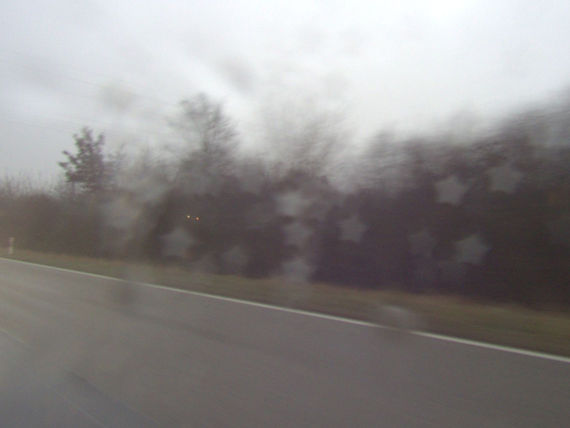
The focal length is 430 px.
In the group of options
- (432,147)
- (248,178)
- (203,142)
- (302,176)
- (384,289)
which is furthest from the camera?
(203,142)

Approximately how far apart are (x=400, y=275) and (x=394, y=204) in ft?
6.54

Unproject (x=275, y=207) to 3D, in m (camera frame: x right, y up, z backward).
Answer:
(-0.29, 0.22, -15.44)

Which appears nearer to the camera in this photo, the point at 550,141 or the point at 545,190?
the point at 545,190

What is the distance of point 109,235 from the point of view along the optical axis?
82.2 feet

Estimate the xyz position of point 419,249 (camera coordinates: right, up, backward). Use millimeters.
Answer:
(3388, -872, -10508)

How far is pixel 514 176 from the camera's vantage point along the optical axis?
946 cm

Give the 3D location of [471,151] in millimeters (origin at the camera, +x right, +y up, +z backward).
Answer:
(4721, 1533, -10422)

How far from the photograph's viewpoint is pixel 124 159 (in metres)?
23.4

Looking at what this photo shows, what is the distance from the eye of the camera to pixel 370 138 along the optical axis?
1564 centimetres

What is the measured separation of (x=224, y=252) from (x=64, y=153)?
15.7m

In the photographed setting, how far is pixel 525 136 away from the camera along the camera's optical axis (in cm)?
917

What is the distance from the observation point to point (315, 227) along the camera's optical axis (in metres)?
13.2

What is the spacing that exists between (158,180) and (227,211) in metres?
8.18

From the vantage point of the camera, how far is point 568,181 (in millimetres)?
8288

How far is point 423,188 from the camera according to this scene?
1300 cm

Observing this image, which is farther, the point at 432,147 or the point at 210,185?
the point at 210,185

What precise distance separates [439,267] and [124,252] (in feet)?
56.8

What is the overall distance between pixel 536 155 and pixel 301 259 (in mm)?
6840

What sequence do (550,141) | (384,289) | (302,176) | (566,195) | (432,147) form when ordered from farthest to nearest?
(302,176), (384,289), (432,147), (550,141), (566,195)

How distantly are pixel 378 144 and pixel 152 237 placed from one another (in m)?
11.5

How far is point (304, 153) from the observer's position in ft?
47.0
